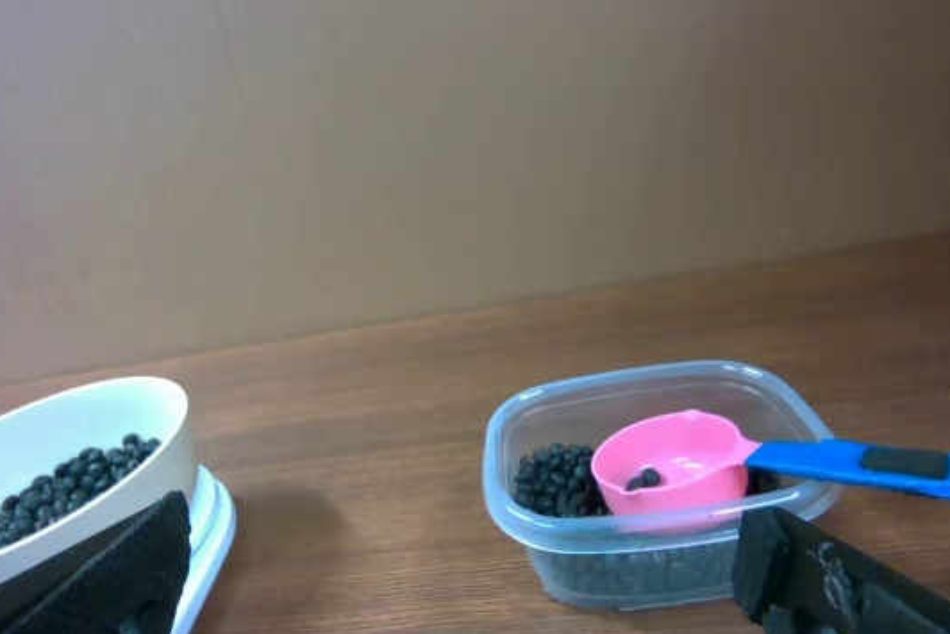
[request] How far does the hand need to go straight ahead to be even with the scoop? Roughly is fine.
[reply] Roughly 184 mm ahead of the tips.
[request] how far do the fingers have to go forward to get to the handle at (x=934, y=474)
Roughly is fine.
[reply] Looks like 94 mm.
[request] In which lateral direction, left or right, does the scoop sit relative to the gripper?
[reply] Right, no doubt.
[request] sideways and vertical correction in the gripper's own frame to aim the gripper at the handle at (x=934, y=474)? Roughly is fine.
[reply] Go 167 mm right and 65 mm down.
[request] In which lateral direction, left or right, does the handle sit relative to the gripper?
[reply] The handle? right.
